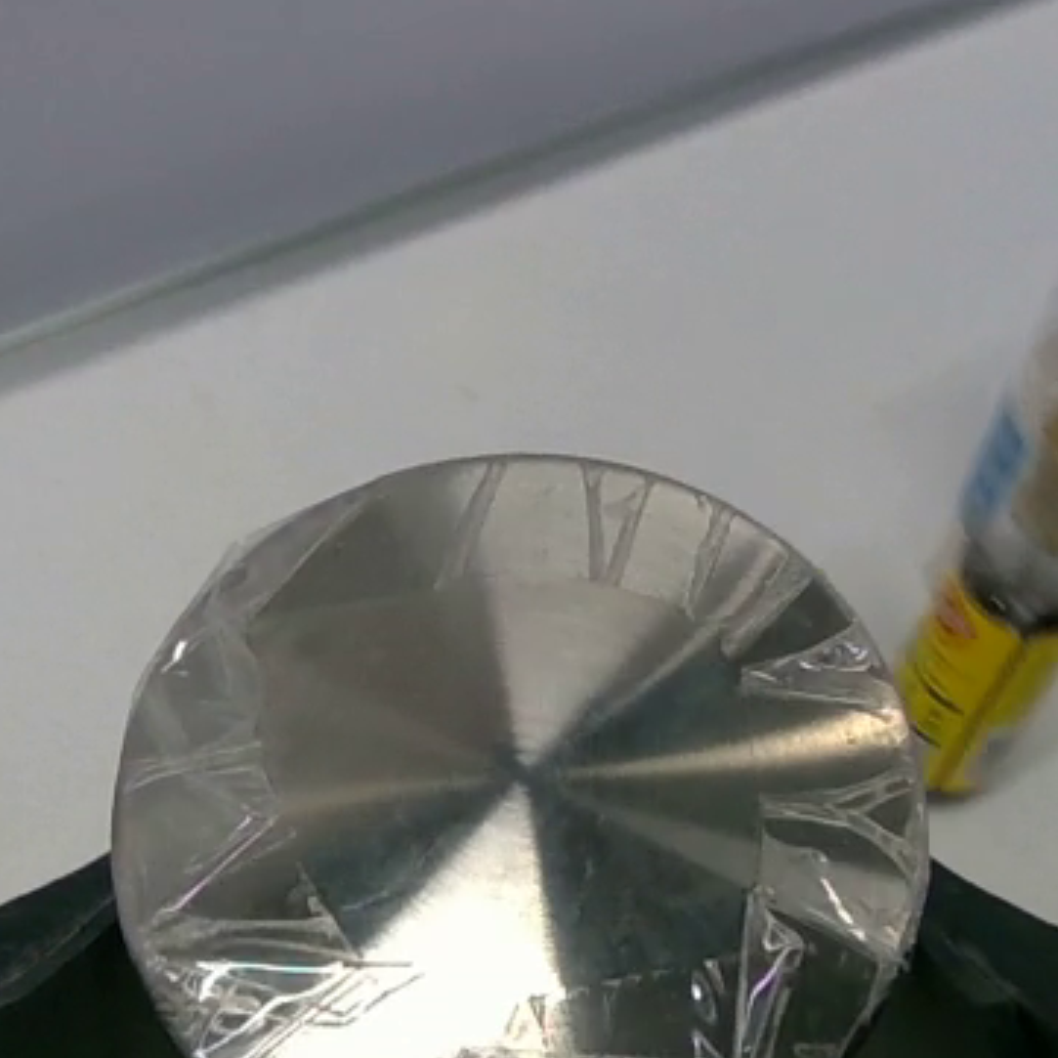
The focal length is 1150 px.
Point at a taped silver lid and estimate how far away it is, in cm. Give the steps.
Pixel: (520, 822)
Endpoints: (112, 838), (927, 838)
Span in pixels = 927 - 112 = 815 px
Real span: about 7.0 cm
Depth = focal length * real span / span in pixels = 1150 * 7.0 / 815 = 9.9 cm
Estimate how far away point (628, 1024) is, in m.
0.09
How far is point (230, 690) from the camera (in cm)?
10.3
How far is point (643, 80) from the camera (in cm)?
55.1
